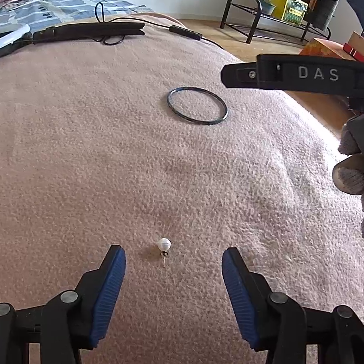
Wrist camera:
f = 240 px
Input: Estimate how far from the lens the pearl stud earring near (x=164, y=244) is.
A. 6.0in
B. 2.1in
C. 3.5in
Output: A.
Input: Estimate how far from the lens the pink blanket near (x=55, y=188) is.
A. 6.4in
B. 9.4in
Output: A.
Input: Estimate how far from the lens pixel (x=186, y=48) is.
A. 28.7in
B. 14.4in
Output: B.
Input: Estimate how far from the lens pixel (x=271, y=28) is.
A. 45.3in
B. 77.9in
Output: B.
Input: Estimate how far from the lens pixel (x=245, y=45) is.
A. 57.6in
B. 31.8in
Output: A.
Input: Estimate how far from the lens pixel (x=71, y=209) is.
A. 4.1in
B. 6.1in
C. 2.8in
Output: B.
